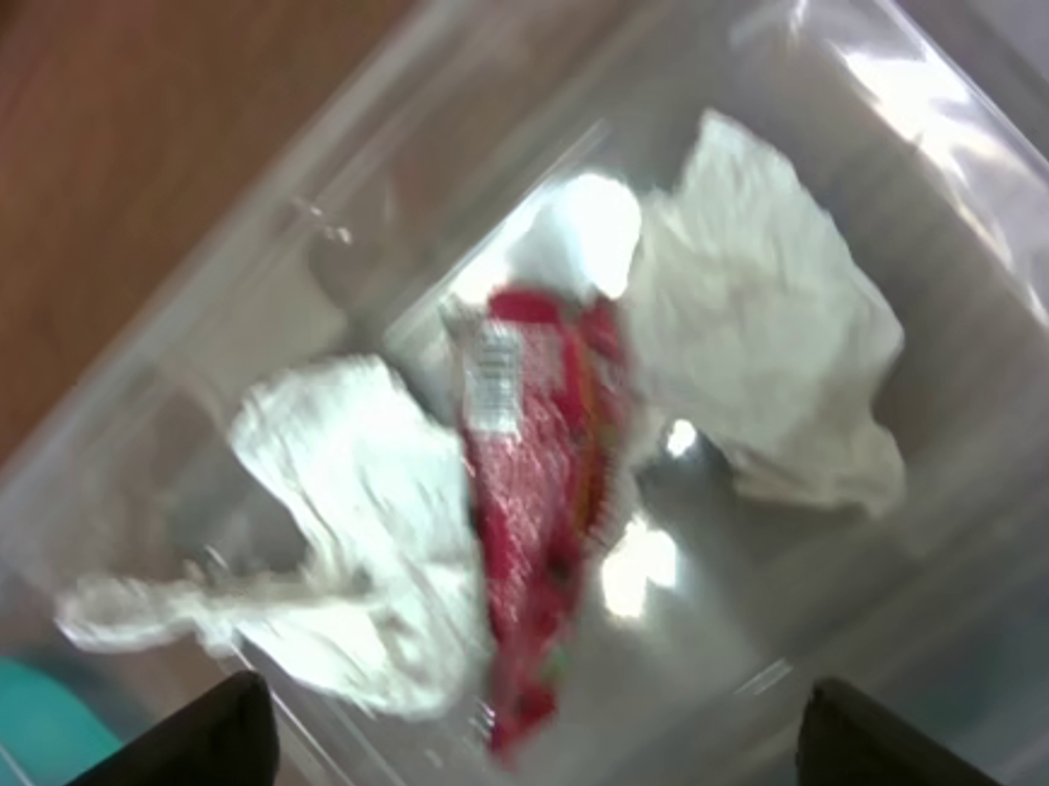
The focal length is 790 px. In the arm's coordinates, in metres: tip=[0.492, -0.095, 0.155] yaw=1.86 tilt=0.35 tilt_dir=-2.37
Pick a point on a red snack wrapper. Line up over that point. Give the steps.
Red snack wrapper: at (543, 360)
Where the gripper would land: (616, 494)
Gap right in the picture ≈ -0.021 m
Gap up in the picture ≈ 0.040 m
Picture right, in the arm's axes = (cos(yaw), sin(yaw)) = (cos(1.86), sin(1.86)) = (-0.285, 0.958)
Picture up, in the arm's axes = (-sin(yaw), cos(yaw)) = (-0.958, -0.285)
Move = gap right * picture right + gap up * picture up = -0.021 * (-0.285, 0.958) + 0.040 * (-0.958, -0.285) = (-0.032, -0.032) m
New position = tip + move = (0.492, -0.095) + (-0.032, -0.032) = (0.460, -0.127) m
Length of the move = sqrt((-0.032)^2 + (-0.032)^2) = 0.045 m
Lined up to begin with (within 0.02 m)? 0.045 >= 0.02, so no
